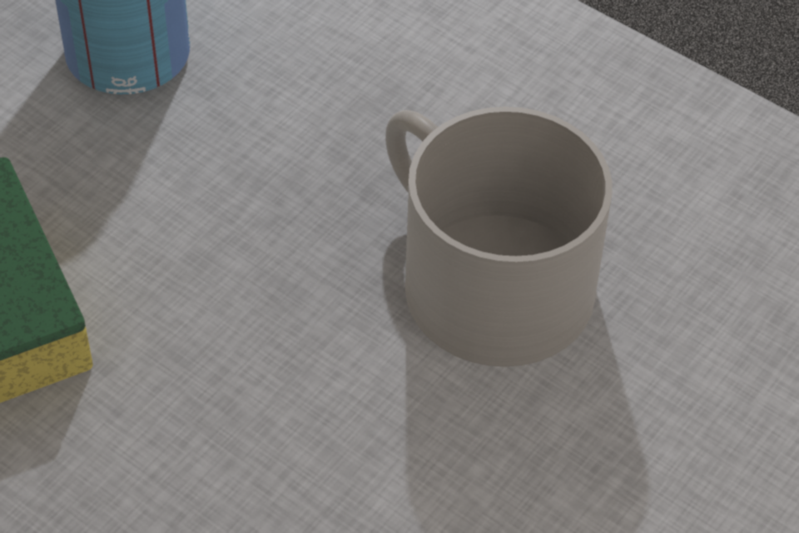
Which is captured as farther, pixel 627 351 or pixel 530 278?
pixel 627 351

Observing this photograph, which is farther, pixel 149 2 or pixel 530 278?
pixel 149 2

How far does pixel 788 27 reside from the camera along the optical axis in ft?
7.627

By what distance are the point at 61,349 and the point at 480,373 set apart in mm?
192

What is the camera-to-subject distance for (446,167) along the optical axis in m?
0.881

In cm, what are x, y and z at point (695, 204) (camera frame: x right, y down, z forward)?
(14.7, -3.1, 93.6)

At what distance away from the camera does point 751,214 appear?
3.058ft

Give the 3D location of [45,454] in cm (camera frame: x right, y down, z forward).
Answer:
(-15.8, 8.4, 83.9)

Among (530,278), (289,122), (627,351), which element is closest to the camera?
(530,278)

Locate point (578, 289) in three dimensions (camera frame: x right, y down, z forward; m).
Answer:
(0.081, 0.010, 0.848)

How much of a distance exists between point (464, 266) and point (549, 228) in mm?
108

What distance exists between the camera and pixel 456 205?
2.982 feet

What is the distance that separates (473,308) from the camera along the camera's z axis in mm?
842

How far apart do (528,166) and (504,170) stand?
12 millimetres

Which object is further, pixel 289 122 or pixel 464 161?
pixel 289 122

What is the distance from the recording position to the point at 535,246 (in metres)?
0.912

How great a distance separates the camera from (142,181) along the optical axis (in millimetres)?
939

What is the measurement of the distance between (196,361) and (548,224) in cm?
18.4

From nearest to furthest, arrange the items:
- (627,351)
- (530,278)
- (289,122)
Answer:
1. (530,278)
2. (627,351)
3. (289,122)

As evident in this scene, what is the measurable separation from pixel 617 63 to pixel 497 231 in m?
0.137

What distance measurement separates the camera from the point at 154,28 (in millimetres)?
939

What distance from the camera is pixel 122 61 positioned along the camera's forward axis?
37.32 inches

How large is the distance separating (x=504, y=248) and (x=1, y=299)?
240 millimetres
